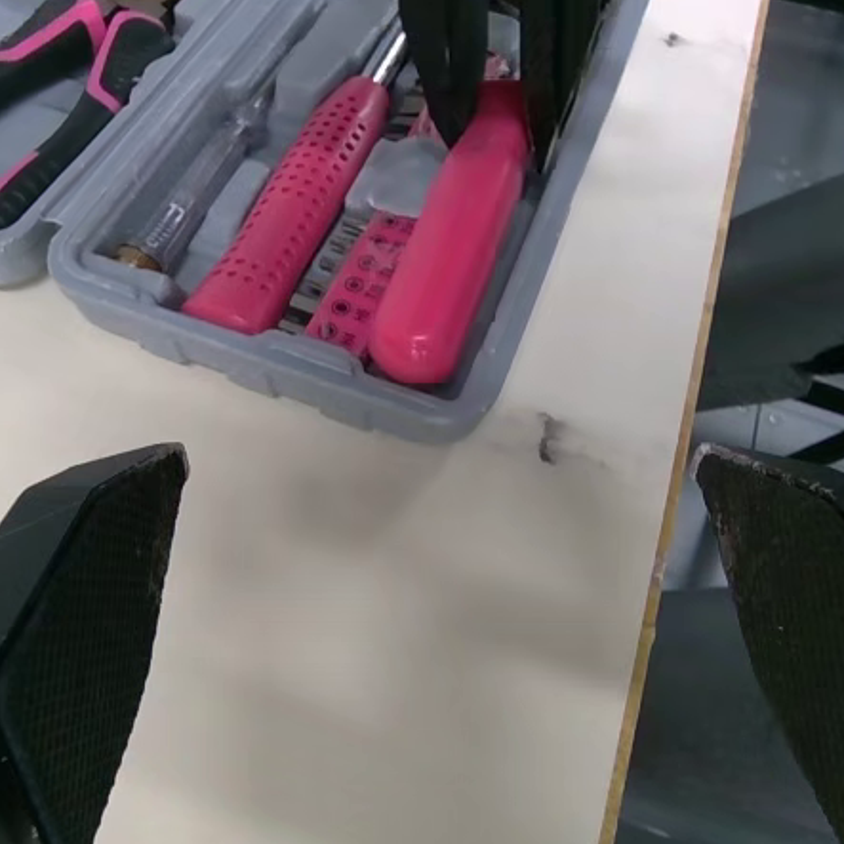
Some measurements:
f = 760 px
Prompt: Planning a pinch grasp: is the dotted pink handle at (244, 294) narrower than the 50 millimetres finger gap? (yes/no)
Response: Yes.

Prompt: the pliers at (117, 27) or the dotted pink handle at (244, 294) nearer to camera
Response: The dotted pink handle.

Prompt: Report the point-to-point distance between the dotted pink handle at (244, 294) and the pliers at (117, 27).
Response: Around 118 millimetres.

